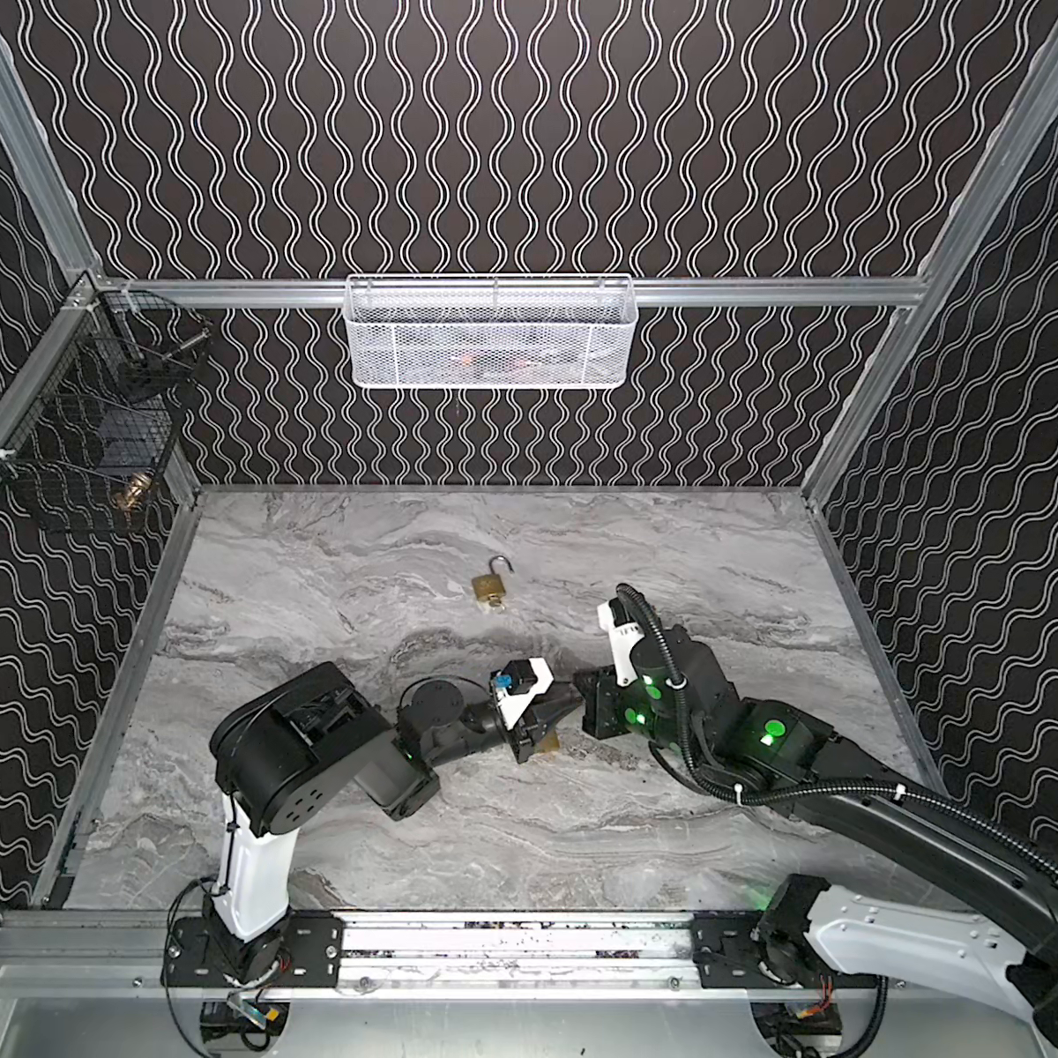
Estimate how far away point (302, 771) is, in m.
0.50
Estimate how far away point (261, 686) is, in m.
0.98
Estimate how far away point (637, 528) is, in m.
1.18
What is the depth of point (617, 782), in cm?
89.4
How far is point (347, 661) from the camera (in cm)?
100.6
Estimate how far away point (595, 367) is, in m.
0.92
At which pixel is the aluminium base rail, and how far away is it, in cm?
(391, 963), 75.9 cm
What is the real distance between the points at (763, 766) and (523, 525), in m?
0.70
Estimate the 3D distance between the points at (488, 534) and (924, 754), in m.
0.74
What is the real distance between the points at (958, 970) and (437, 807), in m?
0.55
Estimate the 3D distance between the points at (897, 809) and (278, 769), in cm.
45.9
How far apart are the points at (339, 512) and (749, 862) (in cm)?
83.6
